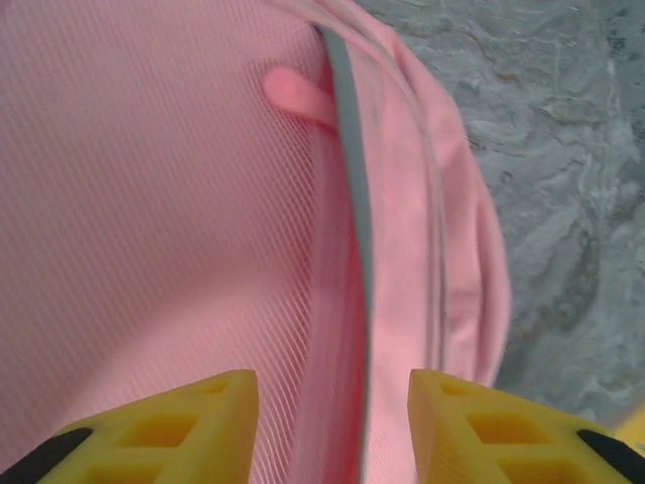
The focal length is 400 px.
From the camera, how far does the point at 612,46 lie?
43.9 cm

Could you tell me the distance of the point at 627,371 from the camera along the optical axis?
0.398 m

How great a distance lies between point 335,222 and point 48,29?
0.089 m

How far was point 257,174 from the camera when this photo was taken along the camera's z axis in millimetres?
119

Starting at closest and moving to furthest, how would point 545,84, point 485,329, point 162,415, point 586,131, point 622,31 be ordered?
point 162,415 < point 485,329 < point 545,84 < point 586,131 < point 622,31

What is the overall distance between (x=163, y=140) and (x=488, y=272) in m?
0.156

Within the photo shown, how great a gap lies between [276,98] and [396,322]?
83mm

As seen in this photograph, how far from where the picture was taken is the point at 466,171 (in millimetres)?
190

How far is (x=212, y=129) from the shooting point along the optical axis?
0.374 ft

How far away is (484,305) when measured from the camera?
19.4cm

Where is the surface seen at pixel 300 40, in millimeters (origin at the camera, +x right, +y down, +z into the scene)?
(-9, -66, 129)

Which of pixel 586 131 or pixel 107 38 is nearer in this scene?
pixel 107 38

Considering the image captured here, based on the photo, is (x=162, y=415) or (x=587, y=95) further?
(x=587, y=95)

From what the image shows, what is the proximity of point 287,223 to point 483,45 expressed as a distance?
30.3cm

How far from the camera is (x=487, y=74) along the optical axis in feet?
1.094

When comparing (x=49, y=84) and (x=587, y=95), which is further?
(x=587, y=95)

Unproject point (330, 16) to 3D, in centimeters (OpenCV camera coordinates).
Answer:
(0.1, -7.7, 13.3)

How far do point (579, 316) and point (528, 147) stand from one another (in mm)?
165

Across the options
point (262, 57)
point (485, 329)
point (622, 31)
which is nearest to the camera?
point (262, 57)

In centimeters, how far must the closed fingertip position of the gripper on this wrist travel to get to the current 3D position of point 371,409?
3.9

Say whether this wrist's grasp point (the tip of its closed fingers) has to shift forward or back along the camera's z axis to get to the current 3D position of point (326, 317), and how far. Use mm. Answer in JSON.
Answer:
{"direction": "forward", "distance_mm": 32}

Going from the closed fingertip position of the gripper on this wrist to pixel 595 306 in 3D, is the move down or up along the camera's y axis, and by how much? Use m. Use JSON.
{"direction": "down", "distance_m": 0.027}

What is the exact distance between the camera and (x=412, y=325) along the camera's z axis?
14.0 centimetres

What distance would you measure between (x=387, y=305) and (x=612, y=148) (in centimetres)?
42.1

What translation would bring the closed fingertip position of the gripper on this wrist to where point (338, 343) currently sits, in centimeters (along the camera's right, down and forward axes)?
(0.2, -0.3, 3.2)

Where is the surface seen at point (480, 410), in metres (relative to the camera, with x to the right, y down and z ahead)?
(0.027, 0.030, 0.070)

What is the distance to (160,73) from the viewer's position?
0.108 m
